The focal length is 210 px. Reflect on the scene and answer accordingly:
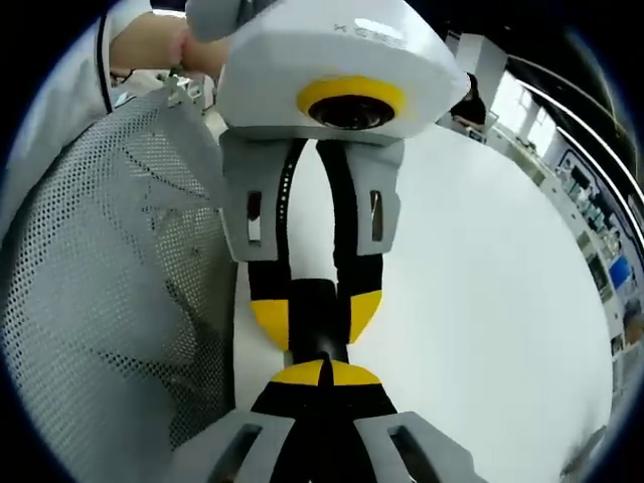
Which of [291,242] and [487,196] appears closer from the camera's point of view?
[291,242]

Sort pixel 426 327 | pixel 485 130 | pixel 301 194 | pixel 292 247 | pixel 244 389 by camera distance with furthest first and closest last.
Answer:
pixel 485 130, pixel 301 194, pixel 292 247, pixel 426 327, pixel 244 389

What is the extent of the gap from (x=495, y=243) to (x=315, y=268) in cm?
28.0

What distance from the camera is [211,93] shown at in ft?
7.245

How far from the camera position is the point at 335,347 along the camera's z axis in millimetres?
138

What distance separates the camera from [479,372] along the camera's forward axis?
138 millimetres

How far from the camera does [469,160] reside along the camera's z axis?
1.454ft

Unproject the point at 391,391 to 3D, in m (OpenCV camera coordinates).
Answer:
(0.051, 0.102, 0.130)

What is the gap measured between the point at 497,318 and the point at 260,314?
0.245m

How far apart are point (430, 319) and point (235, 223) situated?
0.568 ft

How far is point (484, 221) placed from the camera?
0.899 ft

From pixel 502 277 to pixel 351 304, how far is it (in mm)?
235

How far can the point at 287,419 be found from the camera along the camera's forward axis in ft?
0.183

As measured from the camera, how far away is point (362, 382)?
82 mm

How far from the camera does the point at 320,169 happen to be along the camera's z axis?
0.924 ft

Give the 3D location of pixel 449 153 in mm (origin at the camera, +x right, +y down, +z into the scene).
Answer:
(324, -266, 430)

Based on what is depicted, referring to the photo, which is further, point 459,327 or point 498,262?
point 498,262

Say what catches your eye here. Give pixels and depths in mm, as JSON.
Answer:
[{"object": "remote", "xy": [317, 302], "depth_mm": 156}]
